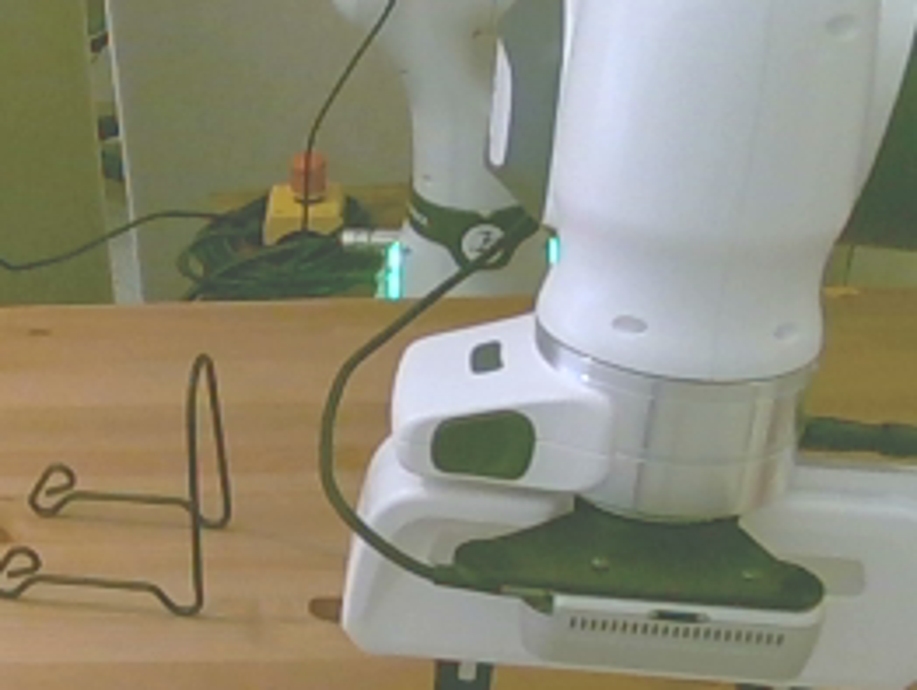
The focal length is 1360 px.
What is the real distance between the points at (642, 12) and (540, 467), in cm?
13.6
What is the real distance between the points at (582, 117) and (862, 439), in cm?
14.4
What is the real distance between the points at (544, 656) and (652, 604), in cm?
4.1
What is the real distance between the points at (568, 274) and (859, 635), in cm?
16.0
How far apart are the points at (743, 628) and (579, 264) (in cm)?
14.2
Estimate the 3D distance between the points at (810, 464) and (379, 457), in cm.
13.9
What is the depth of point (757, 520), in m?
0.43
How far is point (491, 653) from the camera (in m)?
0.47
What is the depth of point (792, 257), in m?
0.38
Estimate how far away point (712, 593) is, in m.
0.45
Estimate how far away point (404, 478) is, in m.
0.44
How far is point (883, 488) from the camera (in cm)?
43.6
